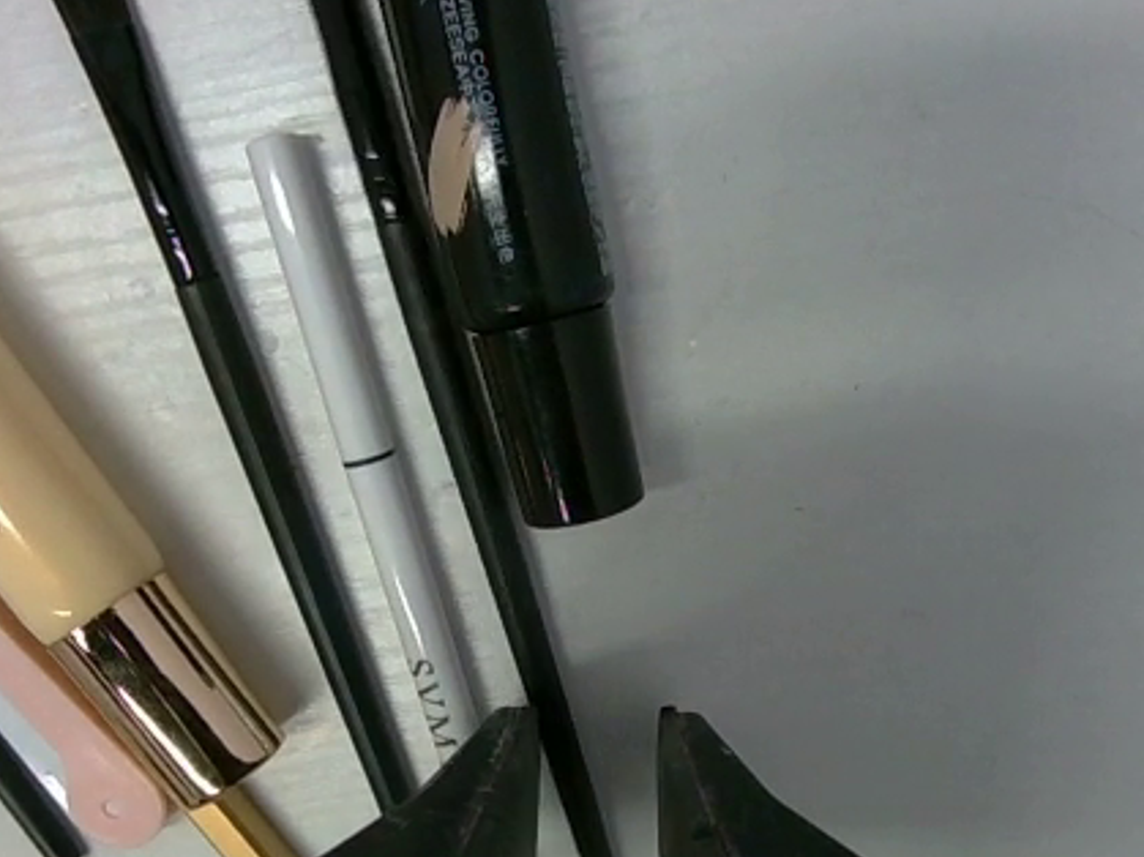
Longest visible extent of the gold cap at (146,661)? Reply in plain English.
Measured along its longest side, the gold cap at (146,661) is about 2.8 cm.
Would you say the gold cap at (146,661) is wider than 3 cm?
No.
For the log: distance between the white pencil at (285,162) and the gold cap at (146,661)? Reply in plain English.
The vector from the white pencil at (285,162) to the gold cap at (146,661) has a length of 6.5 cm.
